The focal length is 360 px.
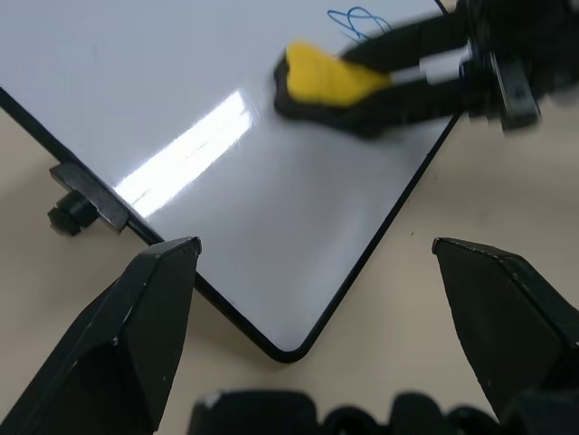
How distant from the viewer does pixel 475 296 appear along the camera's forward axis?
8.3 cm

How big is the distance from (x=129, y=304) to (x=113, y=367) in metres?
0.01

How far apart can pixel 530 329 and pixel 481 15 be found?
14.9 cm

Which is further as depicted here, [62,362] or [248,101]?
[248,101]

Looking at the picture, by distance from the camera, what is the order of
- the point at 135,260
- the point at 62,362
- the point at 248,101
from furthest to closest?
the point at 248,101
the point at 135,260
the point at 62,362

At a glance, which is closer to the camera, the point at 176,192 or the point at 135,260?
the point at 135,260

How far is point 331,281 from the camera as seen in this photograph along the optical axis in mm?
167

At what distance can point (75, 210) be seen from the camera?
0.361 feet

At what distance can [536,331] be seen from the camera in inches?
2.51

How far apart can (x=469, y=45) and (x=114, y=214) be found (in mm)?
176

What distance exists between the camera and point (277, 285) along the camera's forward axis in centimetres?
15.1

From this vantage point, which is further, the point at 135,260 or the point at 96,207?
the point at 96,207

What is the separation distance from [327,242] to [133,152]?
3.67 inches

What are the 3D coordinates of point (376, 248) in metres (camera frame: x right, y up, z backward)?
(0.052, -0.017, -0.207)

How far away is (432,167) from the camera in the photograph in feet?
0.77

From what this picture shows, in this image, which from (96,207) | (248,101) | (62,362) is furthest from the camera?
(248,101)

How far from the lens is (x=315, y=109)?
17.2 cm

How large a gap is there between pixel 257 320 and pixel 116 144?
0.09m

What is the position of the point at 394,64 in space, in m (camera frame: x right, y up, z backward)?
(0.055, 0.080, -0.181)

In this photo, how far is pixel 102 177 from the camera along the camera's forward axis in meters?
0.12

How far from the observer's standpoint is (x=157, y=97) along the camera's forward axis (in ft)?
0.47

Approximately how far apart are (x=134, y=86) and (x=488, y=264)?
0.14 m

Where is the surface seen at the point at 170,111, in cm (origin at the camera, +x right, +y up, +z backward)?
(-4.8, 4.4, -14.4)
